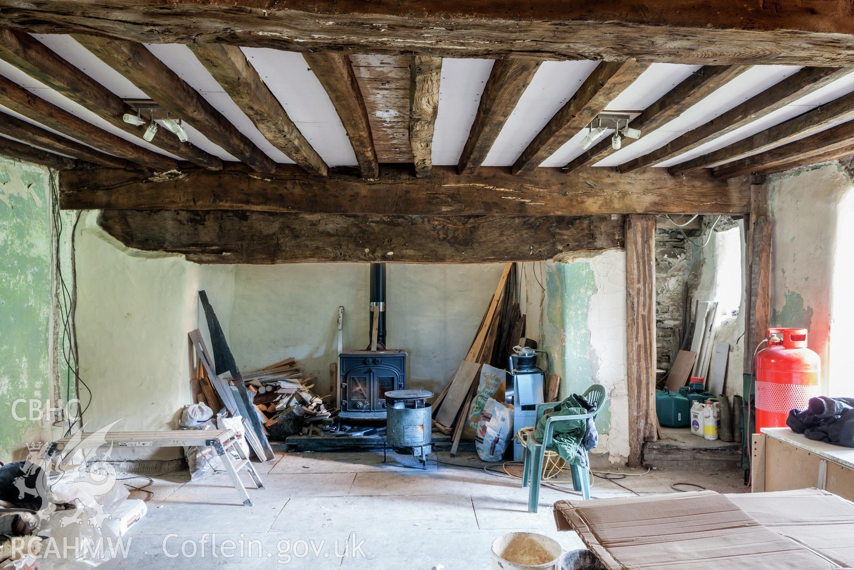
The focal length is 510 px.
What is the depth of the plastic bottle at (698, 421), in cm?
475.8
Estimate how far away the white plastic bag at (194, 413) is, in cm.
464.8
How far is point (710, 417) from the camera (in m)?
4.633
